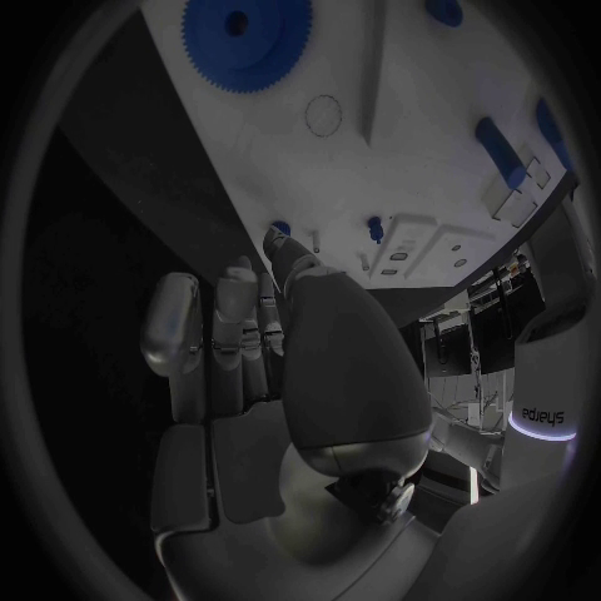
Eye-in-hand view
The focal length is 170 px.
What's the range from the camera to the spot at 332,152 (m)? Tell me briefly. 0.102 meters, roughly.
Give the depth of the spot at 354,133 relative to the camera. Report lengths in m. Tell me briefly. That's 0.087 meters.
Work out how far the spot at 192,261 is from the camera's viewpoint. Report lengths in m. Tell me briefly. Around 0.224 meters.
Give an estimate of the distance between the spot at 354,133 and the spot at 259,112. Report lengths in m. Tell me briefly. Approximately 0.062 meters.
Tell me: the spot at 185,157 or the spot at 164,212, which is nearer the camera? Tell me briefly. That would be the spot at 185,157.
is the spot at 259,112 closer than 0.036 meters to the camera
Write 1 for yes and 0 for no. 0
